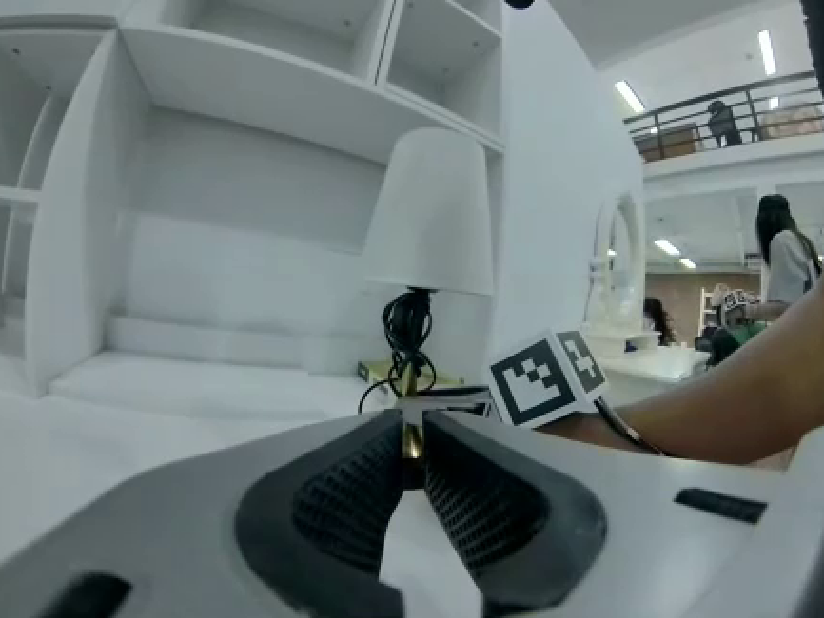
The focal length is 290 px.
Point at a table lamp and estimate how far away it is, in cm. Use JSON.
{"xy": [429, 231], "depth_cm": 25.9}
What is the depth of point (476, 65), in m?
0.63
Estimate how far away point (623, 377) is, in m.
0.83
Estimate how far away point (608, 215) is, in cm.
122.2
